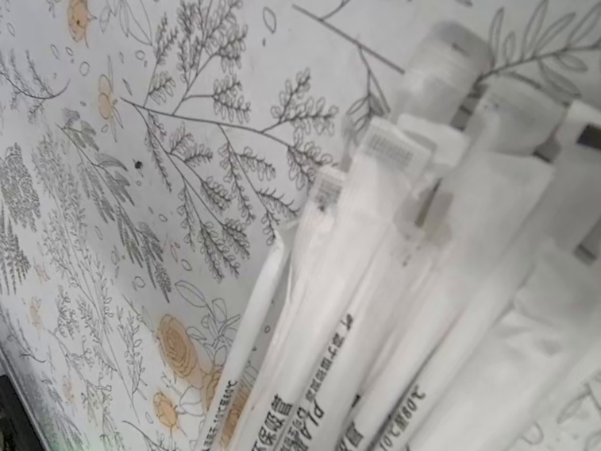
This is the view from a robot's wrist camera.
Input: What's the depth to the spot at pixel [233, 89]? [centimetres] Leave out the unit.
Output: 17.1
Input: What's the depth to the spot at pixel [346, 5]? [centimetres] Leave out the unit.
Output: 13.8
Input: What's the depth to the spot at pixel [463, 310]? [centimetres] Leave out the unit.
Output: 12.0
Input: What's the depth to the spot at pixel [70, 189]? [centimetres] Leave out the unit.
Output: 27.2
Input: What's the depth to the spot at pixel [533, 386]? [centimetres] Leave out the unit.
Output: 11.6
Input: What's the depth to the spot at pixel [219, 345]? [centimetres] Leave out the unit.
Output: 20.3
